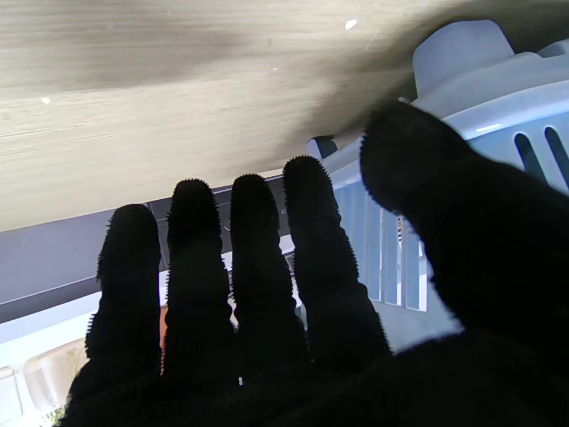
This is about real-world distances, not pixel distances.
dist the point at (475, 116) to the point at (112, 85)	179 millimeters.
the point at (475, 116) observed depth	165 millimeters.
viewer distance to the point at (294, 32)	160 millimeters.
